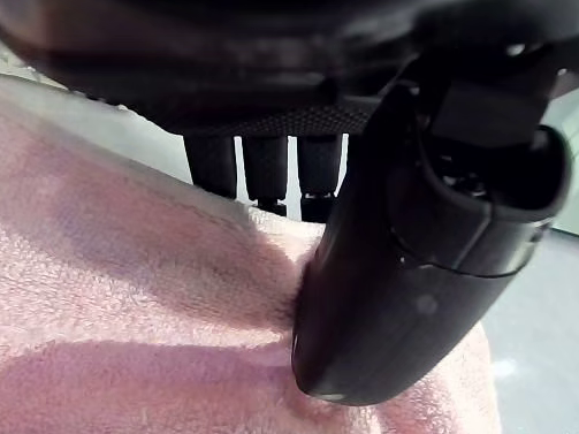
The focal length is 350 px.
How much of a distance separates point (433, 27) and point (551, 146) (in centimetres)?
2.3

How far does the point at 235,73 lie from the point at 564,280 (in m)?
0.317

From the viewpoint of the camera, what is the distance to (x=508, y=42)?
1.85 inches

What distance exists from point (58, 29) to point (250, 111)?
0.109 feet

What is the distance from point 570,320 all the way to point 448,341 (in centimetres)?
25.7

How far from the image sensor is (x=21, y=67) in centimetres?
25.9

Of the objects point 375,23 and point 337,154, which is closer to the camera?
point 375,23

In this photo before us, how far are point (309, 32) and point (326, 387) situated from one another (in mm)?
68

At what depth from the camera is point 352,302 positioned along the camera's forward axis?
6.7 cm

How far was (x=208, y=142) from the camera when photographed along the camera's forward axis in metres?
0.106

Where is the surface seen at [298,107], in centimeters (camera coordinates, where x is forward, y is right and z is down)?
(6.7, 0.2, -2.0)

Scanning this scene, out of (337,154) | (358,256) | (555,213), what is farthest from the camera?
(337,154)

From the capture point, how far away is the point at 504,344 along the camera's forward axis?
22.4 cm

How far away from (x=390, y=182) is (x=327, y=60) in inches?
0.77

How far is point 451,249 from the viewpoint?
5.0 centimetres

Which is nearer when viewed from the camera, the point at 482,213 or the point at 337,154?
the point at 482,213

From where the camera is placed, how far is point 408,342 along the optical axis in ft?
0.214

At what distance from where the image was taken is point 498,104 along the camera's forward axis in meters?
0.047

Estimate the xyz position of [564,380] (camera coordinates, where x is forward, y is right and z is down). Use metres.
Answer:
(0.213, 0.185, 0.110)

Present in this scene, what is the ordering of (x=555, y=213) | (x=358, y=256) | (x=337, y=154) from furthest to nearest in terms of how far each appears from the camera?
1. (x=337, y=154)
2. (x=358, y=256)
3. (x=555, y=213)

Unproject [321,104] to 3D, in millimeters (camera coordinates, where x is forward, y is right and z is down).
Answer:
(64, 6, -20)

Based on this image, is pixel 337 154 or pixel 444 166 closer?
pixel 444 166

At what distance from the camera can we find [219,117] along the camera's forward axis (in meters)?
0.080
